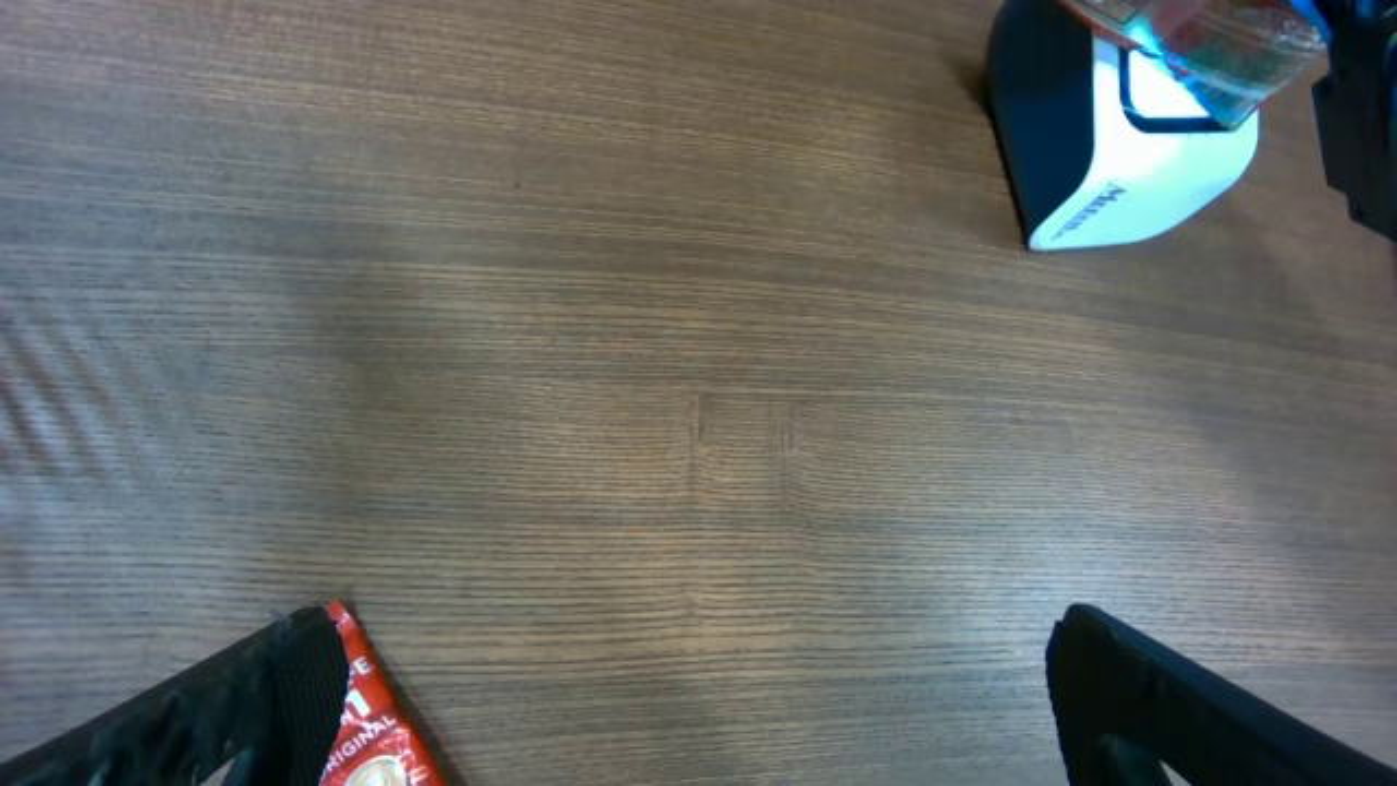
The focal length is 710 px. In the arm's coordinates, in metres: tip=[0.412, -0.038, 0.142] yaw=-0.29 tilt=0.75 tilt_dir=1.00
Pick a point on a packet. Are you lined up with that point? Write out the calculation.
Packet: at (376, 752)
Where the gripper would land if it went straight down: (580, 606)
Error right in the picture: about -0.058 m
Error up in the picture: about -0.041 m
Picture right, in the arm's axes = (cos(yaw), sin(yaw)) = (cos(-0.29), sin(-0.29)) = (0.958, -0.286)
Picture up, in the arm's axes = (-sin(yaw), cos(yaw)) = (0.286, 0.958)
Move = error right * picture right + error up * picture up = -0.058 * (0.958, -0.286) + (-0.041) * (0.286, 0.958) = (-0.067, -0.023) m
Target = tip + move = (0.412, -0.038) + (-0.067, -0.023) = (0.345, -0.061) m
Distance to move = sqrt((-0.067)^2 + (-0.023)^2) = 0.071 m
Lined up (within 0.02 m)? 0.071 >= 0.02, so no
